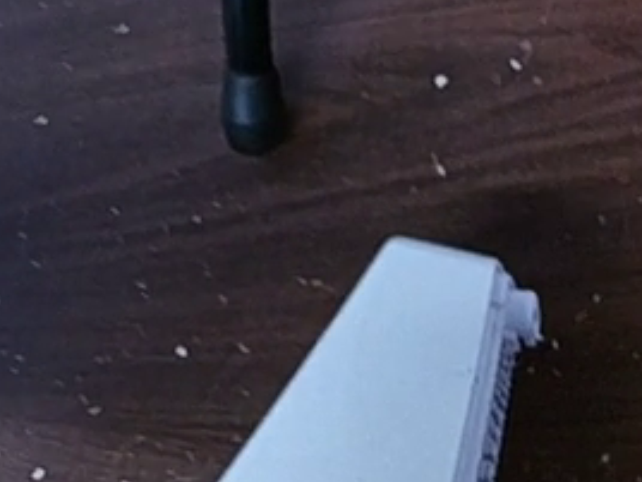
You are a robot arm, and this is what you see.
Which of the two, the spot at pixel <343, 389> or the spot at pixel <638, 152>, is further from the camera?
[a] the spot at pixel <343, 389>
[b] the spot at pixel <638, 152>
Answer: b
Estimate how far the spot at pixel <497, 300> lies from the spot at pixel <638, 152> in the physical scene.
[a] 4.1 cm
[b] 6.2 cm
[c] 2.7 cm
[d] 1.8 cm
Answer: b
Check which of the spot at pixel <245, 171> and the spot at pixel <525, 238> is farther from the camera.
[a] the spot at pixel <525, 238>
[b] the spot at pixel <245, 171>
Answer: b
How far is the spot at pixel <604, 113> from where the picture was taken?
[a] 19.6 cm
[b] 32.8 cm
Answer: a
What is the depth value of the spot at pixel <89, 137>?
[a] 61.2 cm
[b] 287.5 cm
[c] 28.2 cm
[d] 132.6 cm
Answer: c
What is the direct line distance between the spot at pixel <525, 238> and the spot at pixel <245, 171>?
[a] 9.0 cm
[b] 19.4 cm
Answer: a
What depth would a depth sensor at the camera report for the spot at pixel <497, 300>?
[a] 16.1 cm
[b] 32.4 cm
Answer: a
